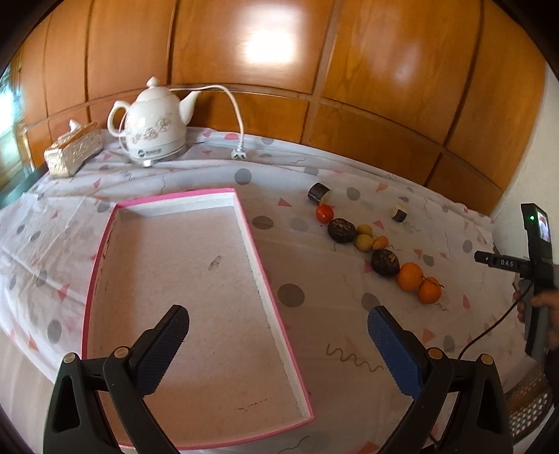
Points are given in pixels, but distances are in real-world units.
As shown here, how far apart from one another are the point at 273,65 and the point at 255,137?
0.190 meters

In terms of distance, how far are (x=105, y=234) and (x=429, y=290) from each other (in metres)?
0.441

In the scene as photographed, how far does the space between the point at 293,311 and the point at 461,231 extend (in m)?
0.533

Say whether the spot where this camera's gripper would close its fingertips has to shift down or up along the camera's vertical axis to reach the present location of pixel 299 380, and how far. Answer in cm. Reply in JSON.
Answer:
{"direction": "down", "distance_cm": 7.1}

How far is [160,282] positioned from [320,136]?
0.477 meters

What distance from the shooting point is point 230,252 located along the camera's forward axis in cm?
25.7

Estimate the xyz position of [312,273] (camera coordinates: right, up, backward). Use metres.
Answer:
(0.043, -0.037, -0.263)

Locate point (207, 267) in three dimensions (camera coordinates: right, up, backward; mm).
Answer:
(-81, -28, -236)

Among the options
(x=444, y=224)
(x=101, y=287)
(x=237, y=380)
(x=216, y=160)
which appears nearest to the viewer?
(x=237, y=380)

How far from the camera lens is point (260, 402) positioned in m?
0.146

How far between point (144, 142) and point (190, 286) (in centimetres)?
34.7

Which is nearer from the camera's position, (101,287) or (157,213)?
(101,287)

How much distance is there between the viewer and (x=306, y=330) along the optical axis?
0.677ft

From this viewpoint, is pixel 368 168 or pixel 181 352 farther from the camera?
pixel 368 168

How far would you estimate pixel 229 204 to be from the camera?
314mm

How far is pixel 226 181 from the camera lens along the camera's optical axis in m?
0.364

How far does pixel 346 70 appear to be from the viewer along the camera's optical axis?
35.0 centimetres

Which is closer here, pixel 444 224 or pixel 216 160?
pixel 216 160

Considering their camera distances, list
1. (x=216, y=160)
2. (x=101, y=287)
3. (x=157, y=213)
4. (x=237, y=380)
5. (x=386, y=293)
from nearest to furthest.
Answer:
(x=237, y=380) < (x=101, y=287) < (x=386, y=293) < (x=157, y=213) < (x=216, y=160)

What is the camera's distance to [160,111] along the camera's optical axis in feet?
1.089

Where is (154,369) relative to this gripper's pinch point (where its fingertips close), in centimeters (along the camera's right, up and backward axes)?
(-5.0, -1.7, 6.4)

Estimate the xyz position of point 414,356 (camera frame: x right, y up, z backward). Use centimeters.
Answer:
(5.2, -4.3, -6.1)

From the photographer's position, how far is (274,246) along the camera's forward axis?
282mm

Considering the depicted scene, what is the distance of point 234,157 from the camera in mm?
418

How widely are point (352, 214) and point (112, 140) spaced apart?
28.27 inches

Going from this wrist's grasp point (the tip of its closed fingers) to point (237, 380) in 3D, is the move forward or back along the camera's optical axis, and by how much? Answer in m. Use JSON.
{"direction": "forward", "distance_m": 0.027}

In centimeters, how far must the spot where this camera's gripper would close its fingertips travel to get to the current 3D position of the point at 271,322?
7.6
